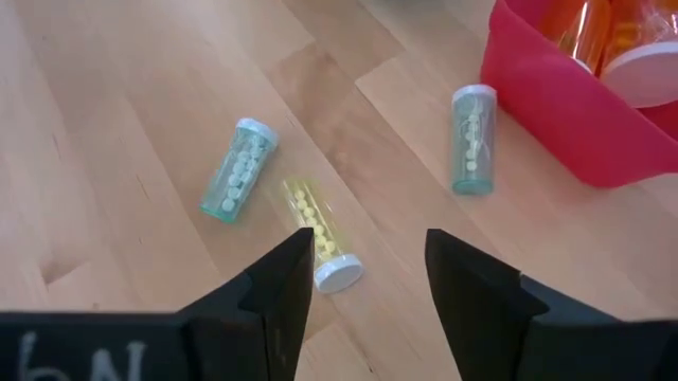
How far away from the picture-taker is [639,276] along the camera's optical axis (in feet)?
0.599

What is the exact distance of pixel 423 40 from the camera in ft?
0.834

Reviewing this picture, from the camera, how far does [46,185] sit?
23.2 cm

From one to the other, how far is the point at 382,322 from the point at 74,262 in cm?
19.3

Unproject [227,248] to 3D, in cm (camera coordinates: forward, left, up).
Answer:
(20.6, 6.8, -3.6)

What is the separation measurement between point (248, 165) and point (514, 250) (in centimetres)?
16.3

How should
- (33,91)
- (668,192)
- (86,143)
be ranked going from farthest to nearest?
(33,91), (86,143), (668,192)

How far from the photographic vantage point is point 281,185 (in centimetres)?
21.9

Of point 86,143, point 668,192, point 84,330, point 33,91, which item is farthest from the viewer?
point 33,91

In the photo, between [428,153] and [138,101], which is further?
[138,101]

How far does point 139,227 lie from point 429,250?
0.633 ft

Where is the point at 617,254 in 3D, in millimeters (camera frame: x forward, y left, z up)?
(188, -155, -36)

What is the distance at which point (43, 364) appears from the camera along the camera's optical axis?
0.034m

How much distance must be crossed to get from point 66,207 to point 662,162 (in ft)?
1.114

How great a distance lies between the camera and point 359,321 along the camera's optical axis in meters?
0.186

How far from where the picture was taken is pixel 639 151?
15.8 cm

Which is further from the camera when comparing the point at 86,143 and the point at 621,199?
the point at 86,143

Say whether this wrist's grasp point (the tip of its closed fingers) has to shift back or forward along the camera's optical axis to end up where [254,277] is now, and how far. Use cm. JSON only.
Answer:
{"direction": "back", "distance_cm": 3.8}

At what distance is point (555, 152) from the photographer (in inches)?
8.24

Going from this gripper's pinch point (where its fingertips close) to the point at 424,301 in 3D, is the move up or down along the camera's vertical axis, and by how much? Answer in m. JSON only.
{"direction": "down", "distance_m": 0.043}

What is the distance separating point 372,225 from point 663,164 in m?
0.143

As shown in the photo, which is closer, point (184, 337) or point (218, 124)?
point (184, 337)

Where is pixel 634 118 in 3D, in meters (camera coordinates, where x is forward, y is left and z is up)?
(0.147, -0.130, 0.032)

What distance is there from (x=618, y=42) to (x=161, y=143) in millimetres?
298

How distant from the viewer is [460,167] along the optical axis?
0.677 feet

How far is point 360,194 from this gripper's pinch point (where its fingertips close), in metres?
0.105

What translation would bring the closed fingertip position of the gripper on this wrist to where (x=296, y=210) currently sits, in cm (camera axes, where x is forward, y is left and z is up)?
(10.3, 3.8, 0.6)
